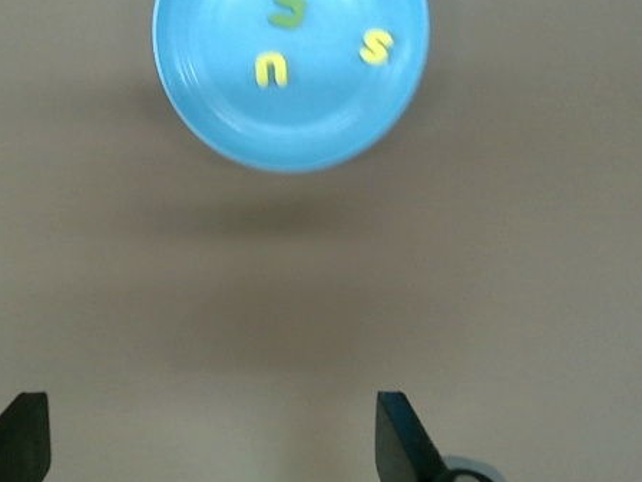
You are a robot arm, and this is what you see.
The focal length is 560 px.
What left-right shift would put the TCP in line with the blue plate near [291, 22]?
From here, 0.041 m to the right.
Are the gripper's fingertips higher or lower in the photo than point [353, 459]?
In the photo, the gripper's fingertips appear higher than point [353, 459].
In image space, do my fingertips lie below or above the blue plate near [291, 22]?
In the picture, the fingertips are below the blue plate near [291, 22].
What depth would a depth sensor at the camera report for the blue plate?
Roughly 0.406 m.
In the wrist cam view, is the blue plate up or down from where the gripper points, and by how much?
I'd say 0.166 m up.
